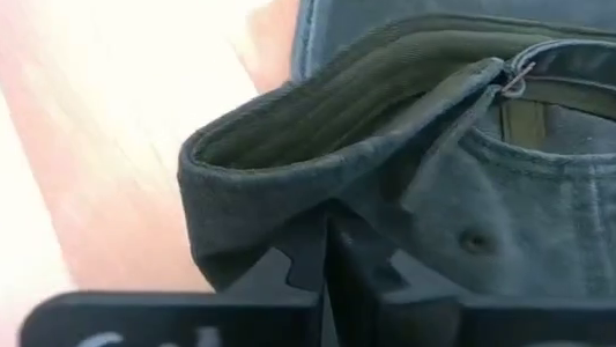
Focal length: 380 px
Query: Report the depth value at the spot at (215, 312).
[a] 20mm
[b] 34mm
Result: [b] 34mm
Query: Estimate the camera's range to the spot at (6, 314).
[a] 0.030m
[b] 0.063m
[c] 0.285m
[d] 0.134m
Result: [d] 0.134m
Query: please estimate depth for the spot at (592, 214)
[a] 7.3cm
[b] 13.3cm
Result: [b] 13.3cm
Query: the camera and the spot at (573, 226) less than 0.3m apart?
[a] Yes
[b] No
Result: [a] Yes
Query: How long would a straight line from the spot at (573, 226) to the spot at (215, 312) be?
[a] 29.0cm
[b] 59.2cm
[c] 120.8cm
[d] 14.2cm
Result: [d] 14.2cm
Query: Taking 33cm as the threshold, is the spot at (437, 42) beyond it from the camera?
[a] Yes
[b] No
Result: [b] No
